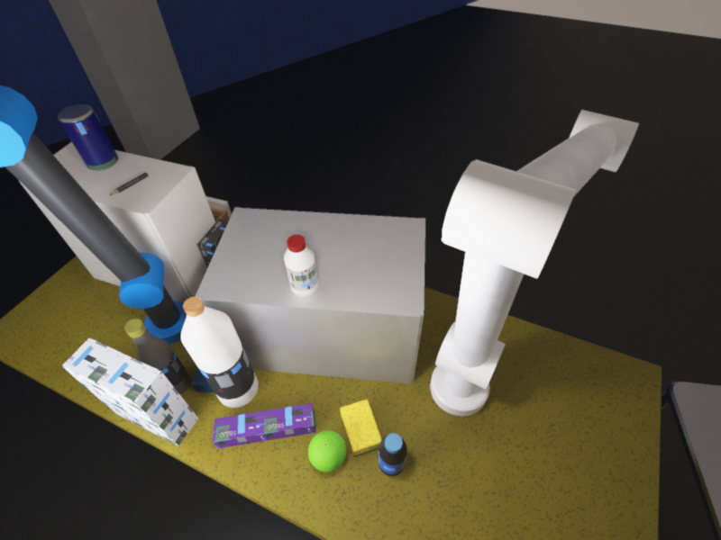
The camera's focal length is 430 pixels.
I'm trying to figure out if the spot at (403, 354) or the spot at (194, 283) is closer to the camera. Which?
The spot at (403, 354).
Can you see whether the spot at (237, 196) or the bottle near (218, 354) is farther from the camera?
The spot at (237, 196).
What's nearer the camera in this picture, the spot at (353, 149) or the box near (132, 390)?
The box near (132, 390).
